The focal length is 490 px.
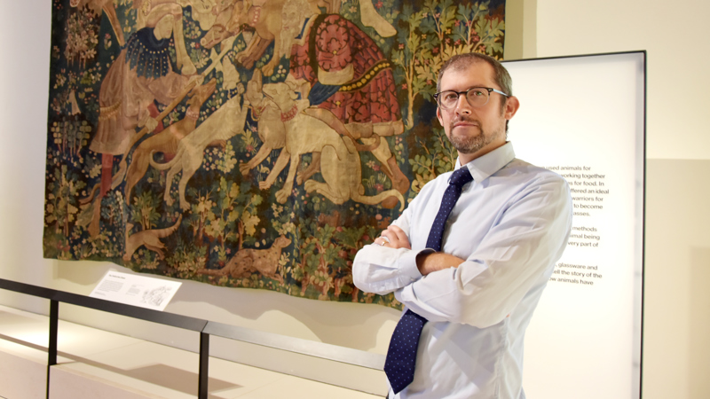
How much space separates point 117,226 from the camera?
376 cm

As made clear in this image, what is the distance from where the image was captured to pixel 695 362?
2.05 metres

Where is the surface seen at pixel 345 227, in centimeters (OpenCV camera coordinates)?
(-5, 16, 280)

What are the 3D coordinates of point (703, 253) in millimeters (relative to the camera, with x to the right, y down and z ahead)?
(1462, 225, 2053)

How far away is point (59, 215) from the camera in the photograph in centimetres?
403

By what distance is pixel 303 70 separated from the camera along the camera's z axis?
9.71 feet

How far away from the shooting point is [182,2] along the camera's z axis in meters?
3.47

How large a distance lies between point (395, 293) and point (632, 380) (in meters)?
1.08

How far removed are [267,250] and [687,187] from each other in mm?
2255

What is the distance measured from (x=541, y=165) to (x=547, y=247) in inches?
33.4

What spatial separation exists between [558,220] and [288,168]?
205 centimetres

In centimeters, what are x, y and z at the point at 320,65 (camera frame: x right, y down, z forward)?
(-20, -80, 290)

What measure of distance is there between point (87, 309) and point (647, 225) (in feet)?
13.7

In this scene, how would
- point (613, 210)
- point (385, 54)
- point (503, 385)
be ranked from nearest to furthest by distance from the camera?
point (503, 385), point (613, 210), point (385, 54)

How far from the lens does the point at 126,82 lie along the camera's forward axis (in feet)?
12.3

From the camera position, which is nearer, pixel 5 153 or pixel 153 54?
pixel 153 54

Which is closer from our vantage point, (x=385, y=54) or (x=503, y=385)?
(x=503, y=385)

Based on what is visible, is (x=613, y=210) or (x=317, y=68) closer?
(x=613, y=210)

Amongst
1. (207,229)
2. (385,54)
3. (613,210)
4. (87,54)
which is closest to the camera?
(613,210)

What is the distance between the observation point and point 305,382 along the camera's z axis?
292 centimetres

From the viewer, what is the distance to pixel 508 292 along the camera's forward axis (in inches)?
46.0

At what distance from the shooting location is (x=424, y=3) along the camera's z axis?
2.60 metres

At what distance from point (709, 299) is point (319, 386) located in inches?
78.7
